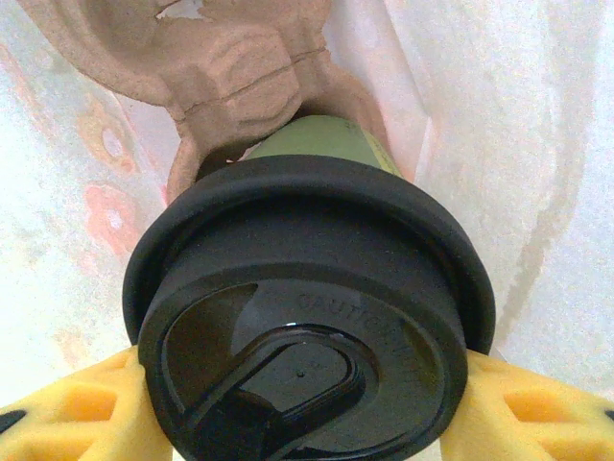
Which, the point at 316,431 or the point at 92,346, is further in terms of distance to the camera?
the point at 92,346

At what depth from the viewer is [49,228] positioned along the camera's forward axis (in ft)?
0.720

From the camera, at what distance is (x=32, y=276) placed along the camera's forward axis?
0.777 ft

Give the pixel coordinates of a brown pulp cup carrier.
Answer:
(230, 67)

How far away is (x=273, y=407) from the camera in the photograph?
0.091 m

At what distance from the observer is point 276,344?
0.248 ft

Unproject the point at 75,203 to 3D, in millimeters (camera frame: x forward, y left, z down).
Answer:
(212, 134, -14)

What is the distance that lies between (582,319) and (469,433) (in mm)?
264

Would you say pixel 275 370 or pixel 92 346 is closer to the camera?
pixel 275 370

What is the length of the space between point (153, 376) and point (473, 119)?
0.622ft

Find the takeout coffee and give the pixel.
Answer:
(307, 317)

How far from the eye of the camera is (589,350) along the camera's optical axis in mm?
297

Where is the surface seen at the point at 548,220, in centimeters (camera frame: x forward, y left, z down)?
(23.2, -14.8, -0.4)

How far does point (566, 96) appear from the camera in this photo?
7.59 inches

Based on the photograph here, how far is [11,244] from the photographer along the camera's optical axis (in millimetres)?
224

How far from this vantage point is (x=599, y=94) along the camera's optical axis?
0.633 ft

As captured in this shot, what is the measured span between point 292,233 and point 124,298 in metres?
0.050

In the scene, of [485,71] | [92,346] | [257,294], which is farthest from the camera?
[92,346]

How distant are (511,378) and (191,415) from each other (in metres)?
0.068
